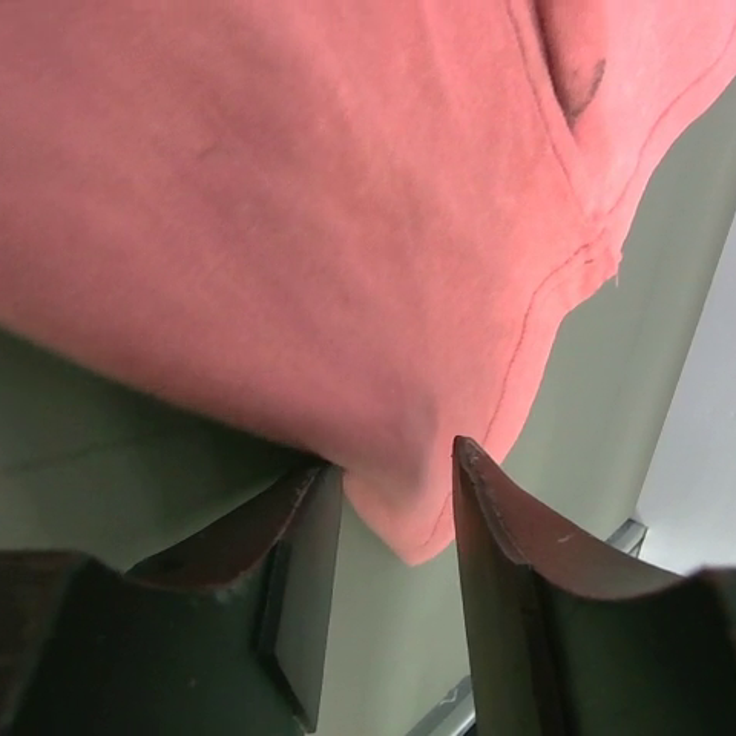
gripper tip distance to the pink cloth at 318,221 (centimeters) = 6
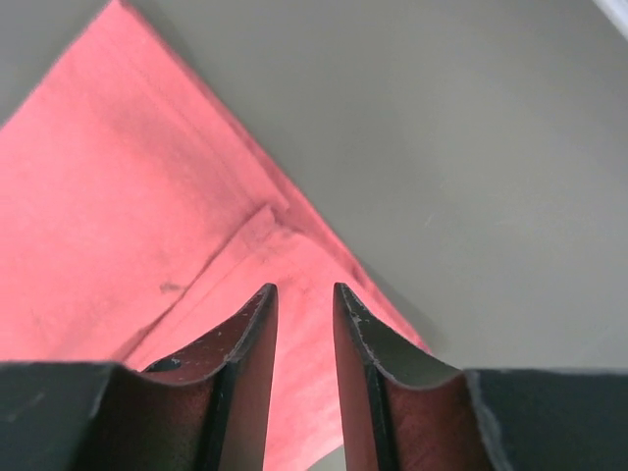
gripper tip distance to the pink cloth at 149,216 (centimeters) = 9
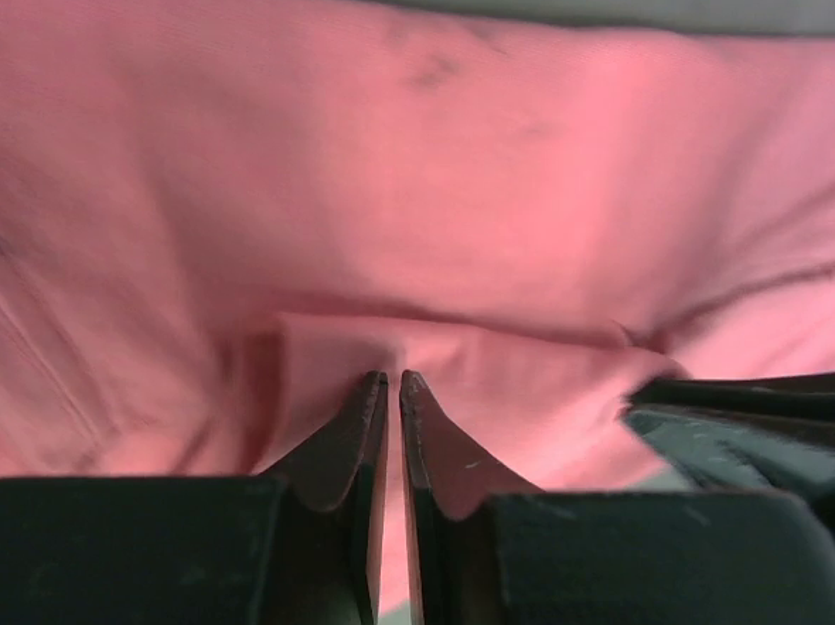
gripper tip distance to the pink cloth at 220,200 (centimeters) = 7
